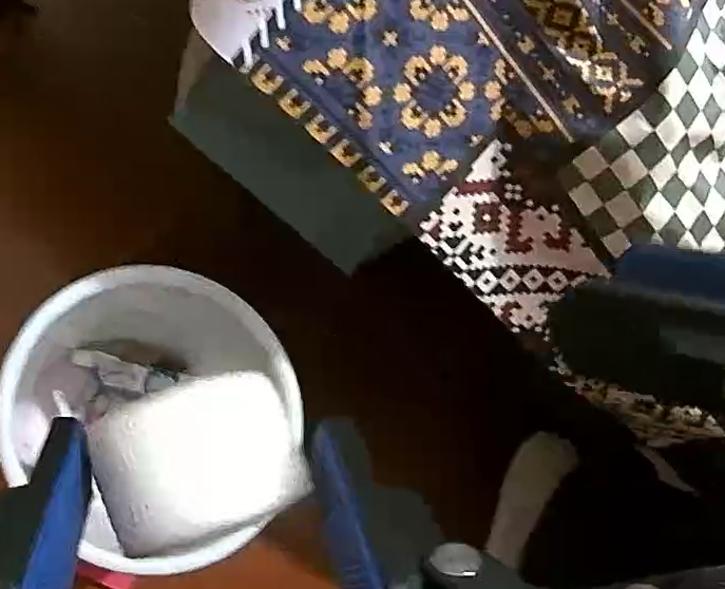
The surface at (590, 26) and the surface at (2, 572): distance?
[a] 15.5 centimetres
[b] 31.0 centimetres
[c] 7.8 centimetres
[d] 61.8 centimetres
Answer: b
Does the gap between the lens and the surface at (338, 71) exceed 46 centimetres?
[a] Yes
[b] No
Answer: b
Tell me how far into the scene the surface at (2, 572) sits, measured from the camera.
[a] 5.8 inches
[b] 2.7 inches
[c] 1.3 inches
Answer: b
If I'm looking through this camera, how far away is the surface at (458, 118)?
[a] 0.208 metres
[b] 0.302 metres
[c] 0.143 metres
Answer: b
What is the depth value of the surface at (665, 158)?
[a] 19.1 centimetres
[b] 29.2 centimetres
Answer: b
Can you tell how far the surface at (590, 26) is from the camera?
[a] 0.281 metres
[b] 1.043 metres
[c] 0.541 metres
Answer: a
